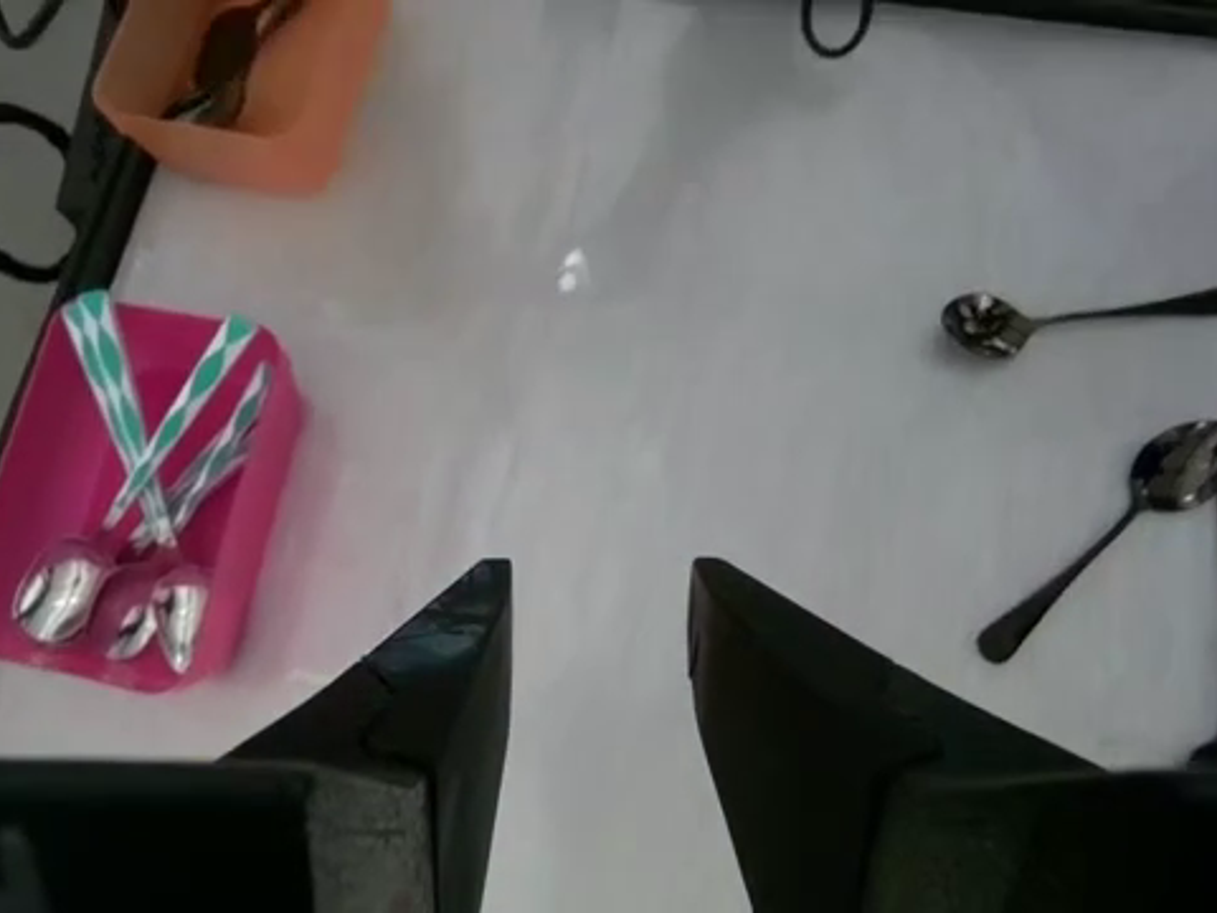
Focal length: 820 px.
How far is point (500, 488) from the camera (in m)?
0.45
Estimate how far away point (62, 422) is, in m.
0.44
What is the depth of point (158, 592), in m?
0.42
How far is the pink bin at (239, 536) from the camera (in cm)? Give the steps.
True size ≈ 19.0 cm
Opposite edges: (77, 674), (181, 314)
Size in pixels = √((181 − 77)² + (674 − 314)²) = 375 px
Distance from the camera = focal length × true size / size in pixels = 820 × 19.0 / 375 = 41.5 cm
